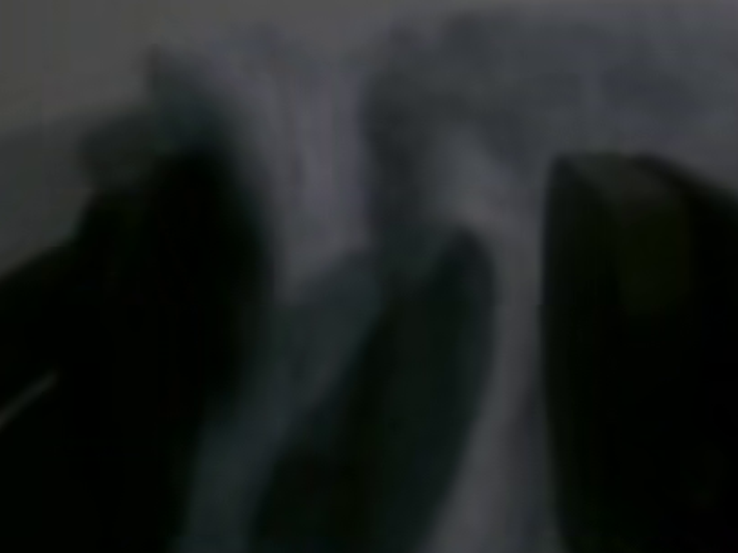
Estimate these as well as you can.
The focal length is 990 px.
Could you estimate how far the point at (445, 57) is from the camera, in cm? about 13.7 centimetres
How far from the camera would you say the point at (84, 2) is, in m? about 0.133 metres
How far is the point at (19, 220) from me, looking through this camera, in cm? about 13.3 centimetres
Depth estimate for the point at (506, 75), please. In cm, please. about 13.7 centimetres
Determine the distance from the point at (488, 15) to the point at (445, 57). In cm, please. about 1.0 centimetres
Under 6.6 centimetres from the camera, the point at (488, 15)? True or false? false
